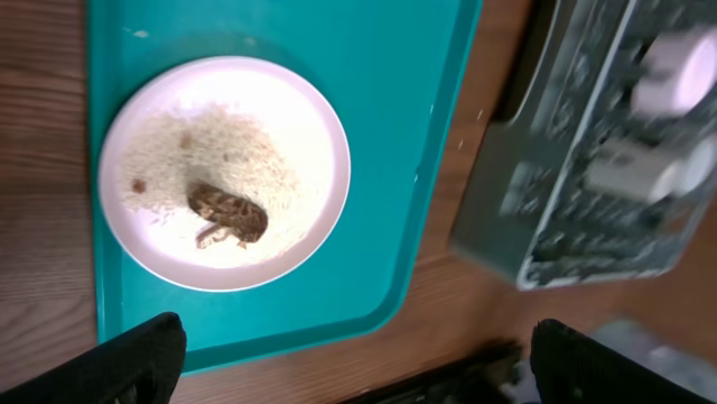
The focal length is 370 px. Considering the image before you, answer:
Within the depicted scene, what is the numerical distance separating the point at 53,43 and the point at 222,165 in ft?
0.386

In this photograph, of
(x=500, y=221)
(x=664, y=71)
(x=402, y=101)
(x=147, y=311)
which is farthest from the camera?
(x=664, y=71)

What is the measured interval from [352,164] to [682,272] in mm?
847

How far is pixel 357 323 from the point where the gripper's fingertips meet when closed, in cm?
34.6

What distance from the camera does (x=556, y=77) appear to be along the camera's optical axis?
0.369m

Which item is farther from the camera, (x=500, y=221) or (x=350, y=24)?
(x=500, y=221)

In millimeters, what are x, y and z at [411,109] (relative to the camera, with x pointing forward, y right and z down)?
(360, 50, -92)

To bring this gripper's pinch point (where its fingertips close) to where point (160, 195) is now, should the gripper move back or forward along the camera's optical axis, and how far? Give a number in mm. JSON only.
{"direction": "forward", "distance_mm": 165}

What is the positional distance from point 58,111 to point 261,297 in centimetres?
21.4

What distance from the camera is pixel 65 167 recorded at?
0.237 m

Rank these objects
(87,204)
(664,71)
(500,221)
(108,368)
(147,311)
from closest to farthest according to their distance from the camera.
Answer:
(108,368), (87,204), (147,311), (500,221), (664,71)

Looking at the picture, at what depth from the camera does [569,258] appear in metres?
0.459

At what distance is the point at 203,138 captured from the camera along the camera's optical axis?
0.261 meters

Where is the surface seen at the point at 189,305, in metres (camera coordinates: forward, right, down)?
(0.313, -0.148, 0.089)

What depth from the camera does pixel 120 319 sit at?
285mm

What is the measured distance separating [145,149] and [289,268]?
150 millimetres

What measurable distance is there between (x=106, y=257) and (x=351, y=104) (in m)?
0.226

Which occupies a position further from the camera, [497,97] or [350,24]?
[497,97]

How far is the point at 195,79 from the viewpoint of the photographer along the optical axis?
0.810ft

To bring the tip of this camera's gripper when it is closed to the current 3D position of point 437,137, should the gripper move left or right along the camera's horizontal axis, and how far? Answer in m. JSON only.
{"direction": "right", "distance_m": 0.081}

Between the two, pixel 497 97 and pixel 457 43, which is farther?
pixel 497 97

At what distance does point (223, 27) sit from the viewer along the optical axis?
25.4cm

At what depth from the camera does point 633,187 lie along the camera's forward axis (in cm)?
47.5

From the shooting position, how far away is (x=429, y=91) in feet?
1.190

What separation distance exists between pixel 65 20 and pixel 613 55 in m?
0.427

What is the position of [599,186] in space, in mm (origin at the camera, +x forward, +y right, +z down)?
(499, 331, -22)

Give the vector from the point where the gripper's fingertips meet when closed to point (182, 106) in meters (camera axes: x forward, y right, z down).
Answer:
(0.154, -0.122, -0.100)
